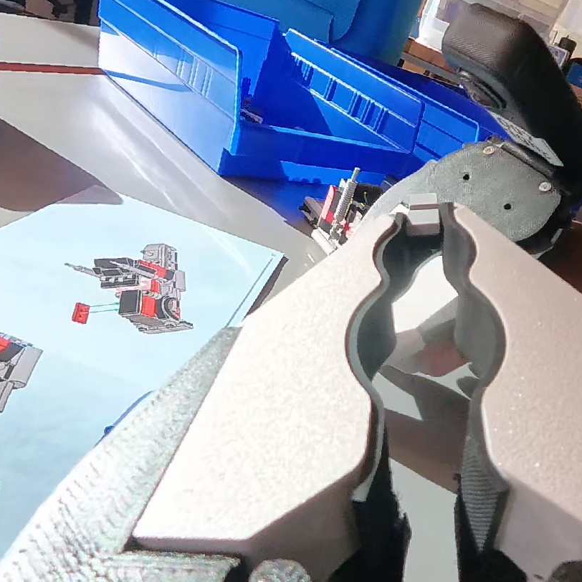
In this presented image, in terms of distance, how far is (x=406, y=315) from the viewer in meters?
0.252

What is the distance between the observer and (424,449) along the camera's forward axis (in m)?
0.262

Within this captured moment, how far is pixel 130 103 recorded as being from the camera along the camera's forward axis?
596mm

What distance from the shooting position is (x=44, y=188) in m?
0.385

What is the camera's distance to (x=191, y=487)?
0.075 m
